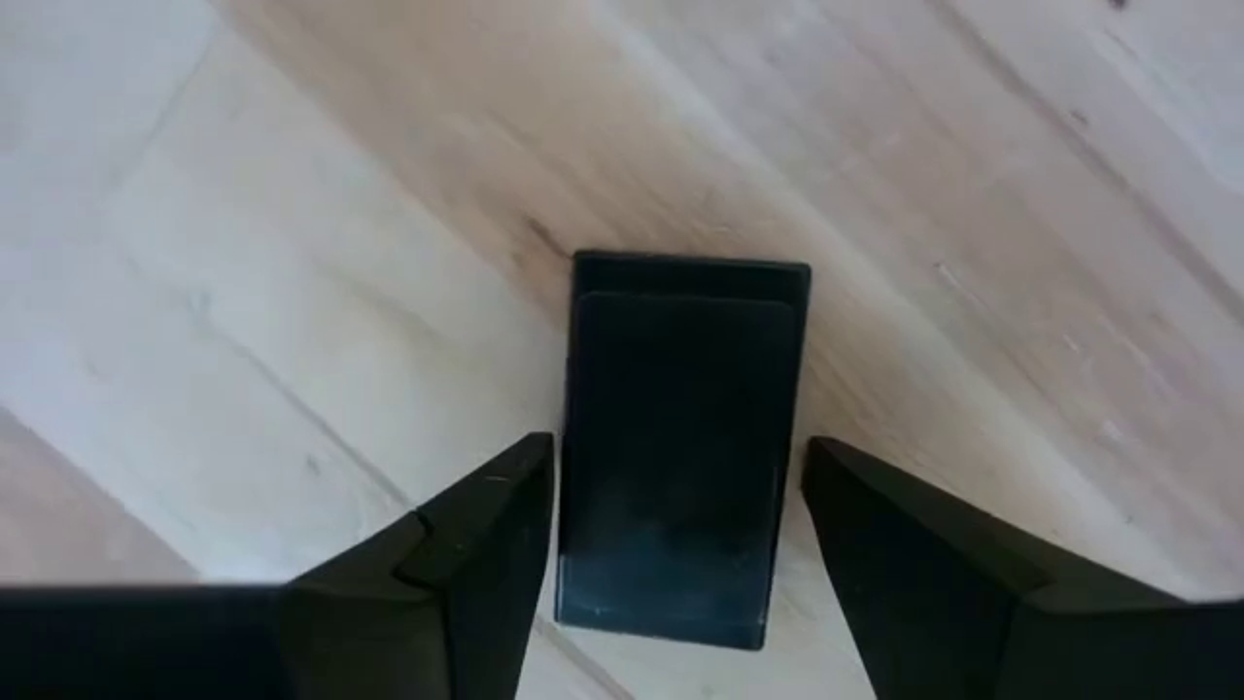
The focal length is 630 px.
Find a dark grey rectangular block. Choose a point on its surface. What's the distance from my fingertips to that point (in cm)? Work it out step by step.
Where the fingertips would meet: pixel (683, 459), depth ~ 10.9 cm
Dark grey rectangular block: pixel (679, 457), depth ~ 10.3 cm
Ahead = object depth - fingertip depth = 10.3 - 10.9 = -0.6 cm
Right of the fingertips ~ -0.1 cm
Down from the fingertips ~ -0.1 cm
Straight-line distance = sqrt(ahead**2 + right**2 + down**2) = sqrt((-0.6)**2 + (-0.1)**2 + (-0.1)**2) = 0.6 cm
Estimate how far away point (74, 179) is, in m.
0.112
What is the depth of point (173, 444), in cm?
12.1
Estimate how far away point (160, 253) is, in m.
0.114
